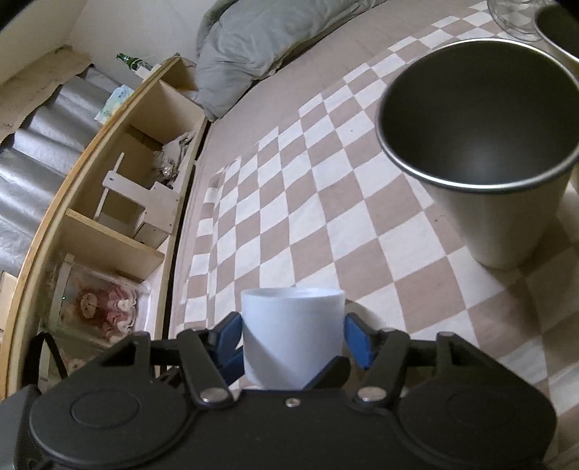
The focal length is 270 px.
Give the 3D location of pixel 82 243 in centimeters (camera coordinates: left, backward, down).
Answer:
(45.5, -44.6, -1.6)

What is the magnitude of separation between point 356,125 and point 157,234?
1.655 ft

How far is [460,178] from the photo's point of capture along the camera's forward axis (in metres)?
0.118

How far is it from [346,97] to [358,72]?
0.175ft

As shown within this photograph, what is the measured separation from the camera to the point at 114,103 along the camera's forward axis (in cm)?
71.2

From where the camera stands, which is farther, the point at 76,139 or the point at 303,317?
the point at 76,139

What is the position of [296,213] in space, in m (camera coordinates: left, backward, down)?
(-0.002, -0.269, -0.038)

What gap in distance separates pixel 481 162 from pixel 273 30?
0.856 m

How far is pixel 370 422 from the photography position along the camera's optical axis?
0.153ft

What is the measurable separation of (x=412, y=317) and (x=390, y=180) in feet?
0.368

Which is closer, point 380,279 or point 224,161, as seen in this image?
point 380,279

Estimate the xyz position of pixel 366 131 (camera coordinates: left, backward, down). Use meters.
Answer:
(-0.072, -0.249, -0.121)

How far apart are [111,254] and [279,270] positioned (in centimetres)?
46.1

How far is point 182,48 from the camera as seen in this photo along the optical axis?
0.925 m

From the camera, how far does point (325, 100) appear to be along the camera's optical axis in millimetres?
322

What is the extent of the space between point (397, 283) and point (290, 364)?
0.094m

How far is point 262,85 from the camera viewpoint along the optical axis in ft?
2.502

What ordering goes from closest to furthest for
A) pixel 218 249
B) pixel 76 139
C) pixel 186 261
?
pixel 218 249 → pixel 186 261 → pixel 76 139

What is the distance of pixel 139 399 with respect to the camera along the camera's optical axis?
0.157 feet

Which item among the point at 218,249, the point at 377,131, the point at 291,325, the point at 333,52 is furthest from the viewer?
the point at 333,52

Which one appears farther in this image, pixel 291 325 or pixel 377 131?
pixel 291 325

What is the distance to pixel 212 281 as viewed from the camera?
1.080ft

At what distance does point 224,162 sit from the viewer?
24.61 inches
